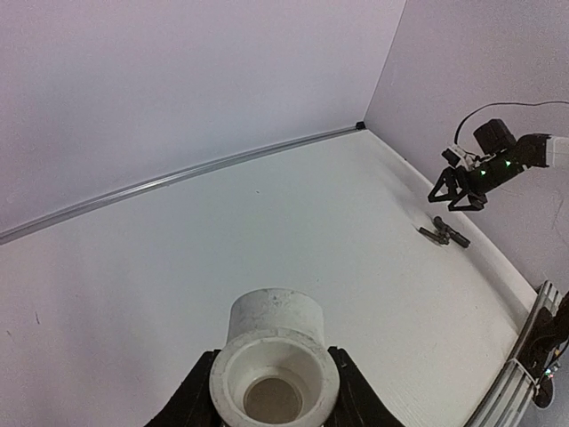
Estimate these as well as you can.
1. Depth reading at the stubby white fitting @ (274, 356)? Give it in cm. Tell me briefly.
Depth: 8.3 cm.
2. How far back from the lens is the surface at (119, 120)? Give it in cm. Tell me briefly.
49.7 cm.
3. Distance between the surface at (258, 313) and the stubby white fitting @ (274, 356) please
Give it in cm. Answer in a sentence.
I'd say 2.2 cm.
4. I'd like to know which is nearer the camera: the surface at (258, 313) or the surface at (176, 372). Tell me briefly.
the surface at (258, 313)
